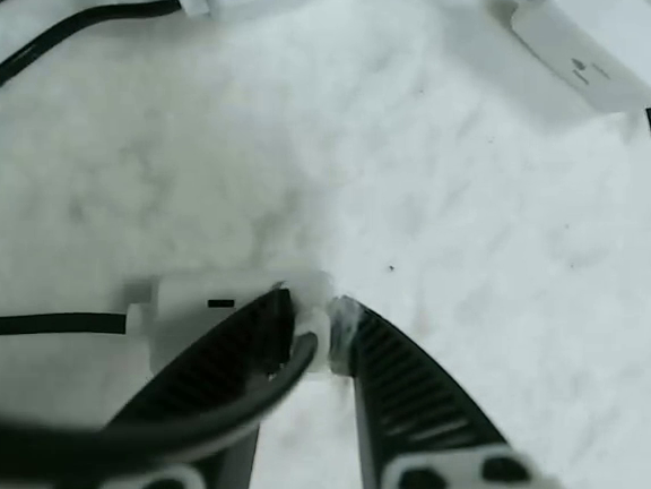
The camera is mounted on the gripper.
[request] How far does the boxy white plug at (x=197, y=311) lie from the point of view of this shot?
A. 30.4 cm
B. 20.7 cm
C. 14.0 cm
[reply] C. 14.0 cm
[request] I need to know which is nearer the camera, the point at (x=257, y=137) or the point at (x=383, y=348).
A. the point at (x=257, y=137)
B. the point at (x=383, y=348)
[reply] B. the point at (x=383, y=348)
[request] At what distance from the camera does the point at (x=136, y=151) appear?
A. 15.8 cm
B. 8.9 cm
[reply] A. 15.8 cm
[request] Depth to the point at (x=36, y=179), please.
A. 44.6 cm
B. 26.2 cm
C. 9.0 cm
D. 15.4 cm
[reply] D. 15.4 cm
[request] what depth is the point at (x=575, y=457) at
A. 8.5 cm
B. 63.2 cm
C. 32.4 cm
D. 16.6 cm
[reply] D. 16.6 cm
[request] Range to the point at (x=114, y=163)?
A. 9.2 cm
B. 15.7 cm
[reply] B. 15.7 cm
